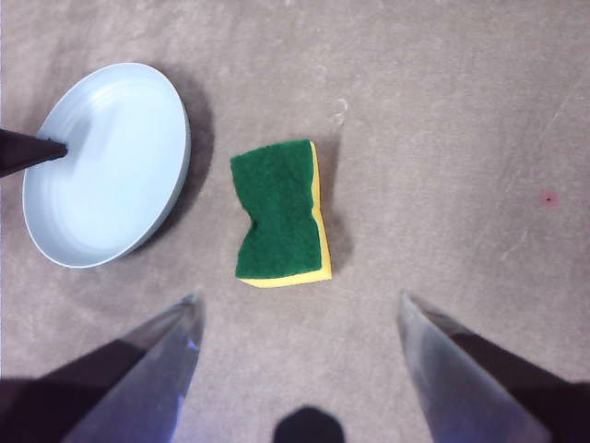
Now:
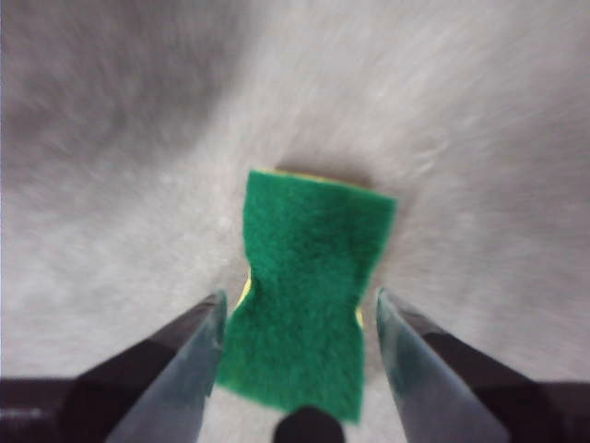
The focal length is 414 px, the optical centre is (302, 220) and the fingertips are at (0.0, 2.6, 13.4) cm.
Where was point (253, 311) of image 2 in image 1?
[252, 234]
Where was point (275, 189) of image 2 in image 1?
[245, 161]
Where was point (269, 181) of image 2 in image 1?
[241, 159]
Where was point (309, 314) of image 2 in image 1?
[281, 221]
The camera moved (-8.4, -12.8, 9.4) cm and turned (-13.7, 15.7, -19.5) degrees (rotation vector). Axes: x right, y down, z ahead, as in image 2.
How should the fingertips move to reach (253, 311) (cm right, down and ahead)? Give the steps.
In image 1: (252, 234)
Lens distortion: small
Without the rotation = (252, 234) rotated by (13.7, -15.7, 19.5) degrees = (144, 92)
Disparity in y = 92 − 311 = -219 px
Pixels from centre = 92 − 220 = -128 px
Depth = (focal length × move down − pixels from centre × move ahead) ÷ disparity = (414 × (-12.8) − (-128) × 9.4) ÷ (-219) = (-5299.2 − (-1203.2)) ÷ (-219) = -4096 ÷ (-219) = 18.7 cm
Right of the camera = (x − centre x) × depth ÷ focal length = (253 − 302) × 18.7 ÷ 414 = -2.2 cm
Down from the camera = (y − centre y) × depth ÷ focal length = (311 − 220) × 18.7 ÷ 414 = 4.1 cm
From the fingertips = (right, down, depth) − fingertips = (-2.2, 4.1, 18.7) − (0.0, 2.6, 13.4) = (-2.2, 1.5, 5.3) cm
Between the fingers? no
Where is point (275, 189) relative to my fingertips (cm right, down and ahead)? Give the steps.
In image 1: (245, 161)
Lens distortion: small
Without the rotation = (245, 161) rotated by (13.7, -15.7, 19.5) degrees = (160, 7)
Disparity in y = 7 − 189 = -182 px
Pixels from centre = 7 − 220 = -213 px
Depth = (focal length × move down − pixels from centre × move ahead) ÷ disparity = (414 × (-12.8) − (-213) × 9.4) ÷ (-182) = (-5299.2 − (-2002.2)) ÷ (-182) = -3297 ÷ (-182) = 18.1 cm
Right of the camera = (x − centre x) × depth ÷ focal length = (275 − 302) × 18.1 ÷ 414 = -1.2 cm
Down from the camera = (y − centre y) × depth ÷ focal length = (189 − 220) × 18.1 ÷ 414 = -1.4 cm
From the fingertips = (right, down, depth) − fingertips = (-1.2, -1.4, 18.1) − (0.0, 2.6, 13.4) = (-1.2, -4.0, 4.7) cm
Between the fingers? no
